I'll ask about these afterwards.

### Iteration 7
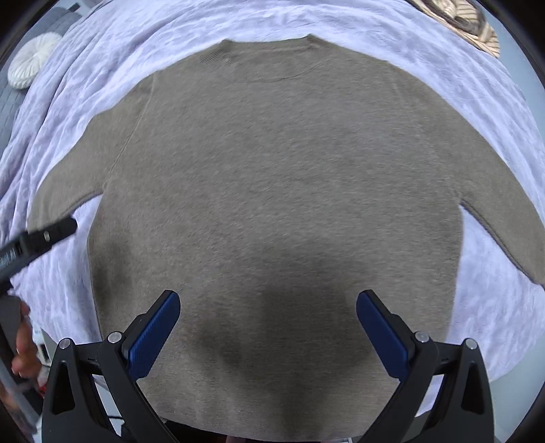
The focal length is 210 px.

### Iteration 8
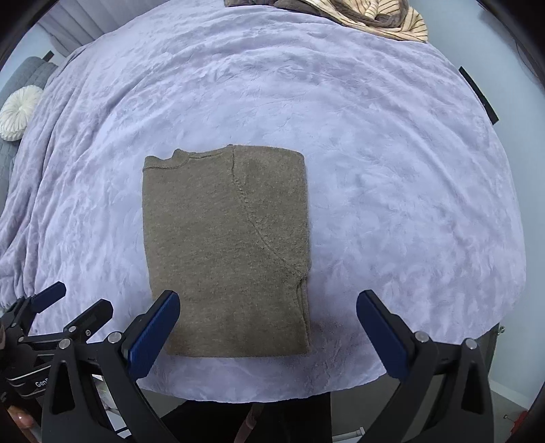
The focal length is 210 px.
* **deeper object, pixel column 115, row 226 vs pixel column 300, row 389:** pixel column 115, row 226
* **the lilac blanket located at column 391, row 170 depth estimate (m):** 0.252
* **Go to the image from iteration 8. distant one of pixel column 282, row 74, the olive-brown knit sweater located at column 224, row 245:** pixel column 282, row 74
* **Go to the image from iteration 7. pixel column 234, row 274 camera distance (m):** 0.175
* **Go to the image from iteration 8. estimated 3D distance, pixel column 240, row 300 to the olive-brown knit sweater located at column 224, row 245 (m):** 0.064
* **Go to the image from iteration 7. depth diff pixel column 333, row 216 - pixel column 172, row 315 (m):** 0.069
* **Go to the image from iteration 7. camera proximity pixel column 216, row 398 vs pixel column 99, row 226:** pixel column 216, row 398
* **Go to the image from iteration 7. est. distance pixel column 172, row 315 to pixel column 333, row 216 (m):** 0.141
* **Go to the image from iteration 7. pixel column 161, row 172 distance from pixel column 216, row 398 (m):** 0.249
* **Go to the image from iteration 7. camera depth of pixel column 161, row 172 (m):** 0.204
